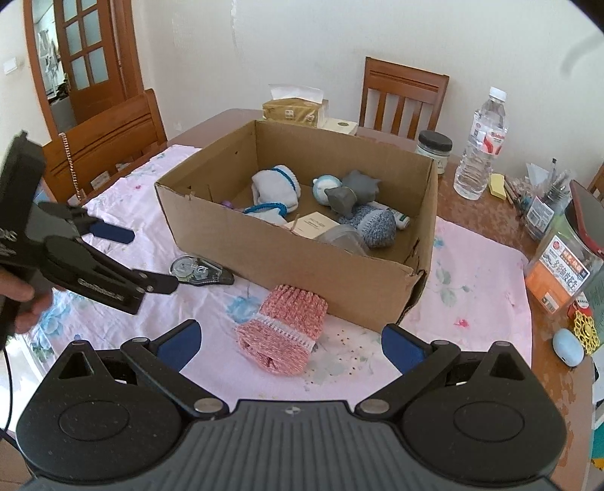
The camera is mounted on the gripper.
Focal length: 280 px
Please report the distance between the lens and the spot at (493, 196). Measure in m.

Depth: 0.465 m.

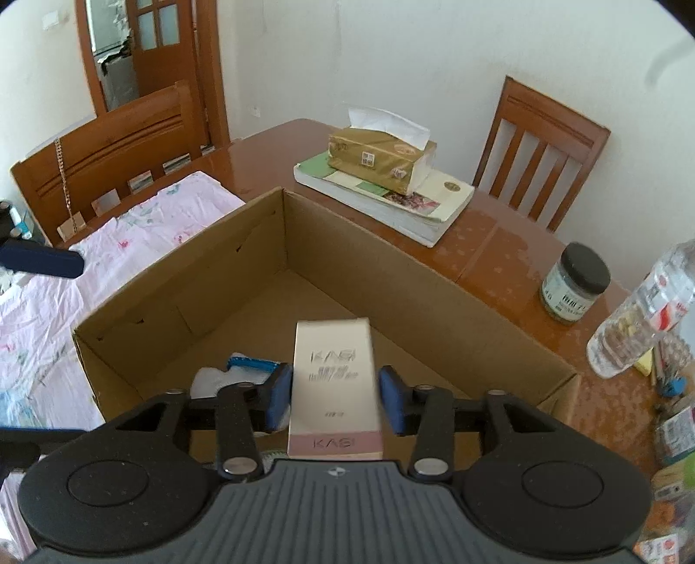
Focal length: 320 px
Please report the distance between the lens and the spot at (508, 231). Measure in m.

Depth: 0.430 m.

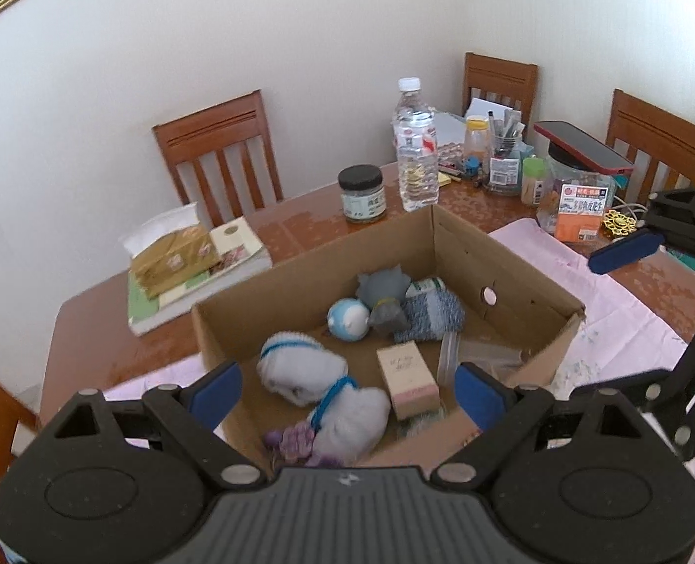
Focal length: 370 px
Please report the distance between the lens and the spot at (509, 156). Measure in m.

Depth: 0.554 m.

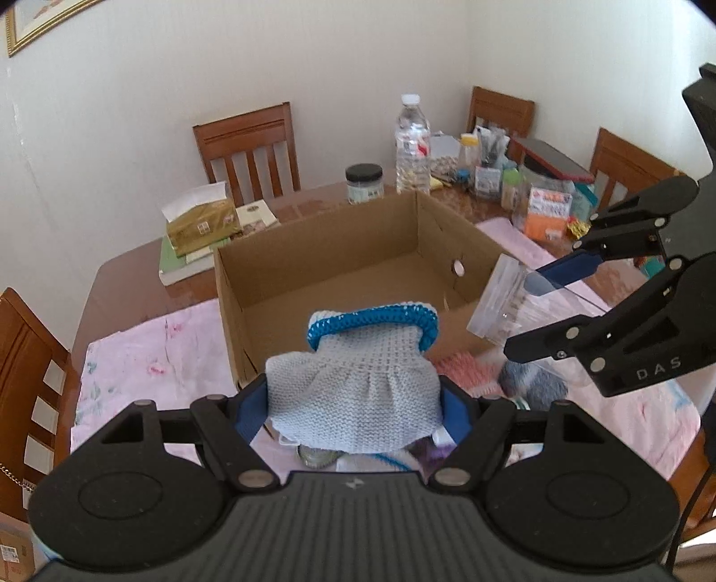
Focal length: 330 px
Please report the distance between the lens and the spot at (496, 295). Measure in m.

Depth: 0.175 m.

